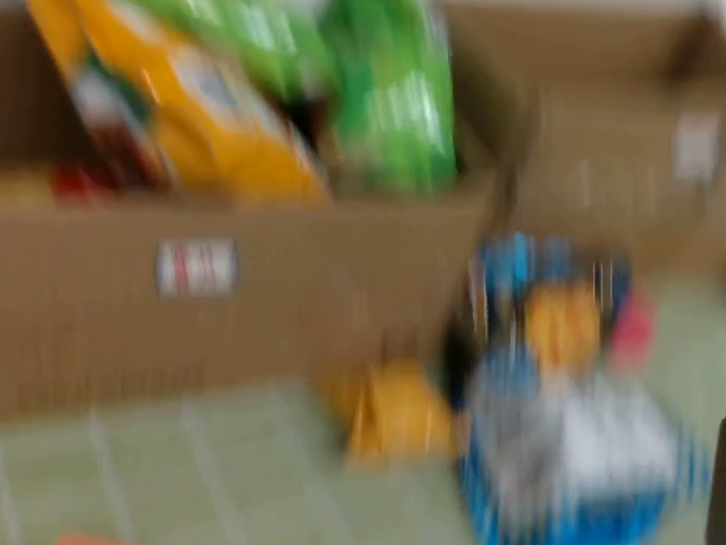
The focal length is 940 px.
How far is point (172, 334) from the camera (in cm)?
47.4
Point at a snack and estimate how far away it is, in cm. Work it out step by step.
Position in the image: (172, 114)
Endpoints: (115, 172), (190, 42)
Span in the image = √((190 - 115)² + (172 - 42)²) = 150 px
Actual span ≈ 6.9 cm
Depth = focal length × actual span / span in the image = 940 × 6.9 / 150 = 43.2 cm
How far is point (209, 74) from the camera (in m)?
0.43
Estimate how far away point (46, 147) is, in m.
0.58
